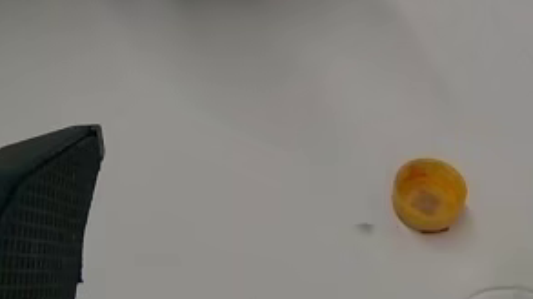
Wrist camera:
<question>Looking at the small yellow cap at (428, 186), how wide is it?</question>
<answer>30 mm</answer>
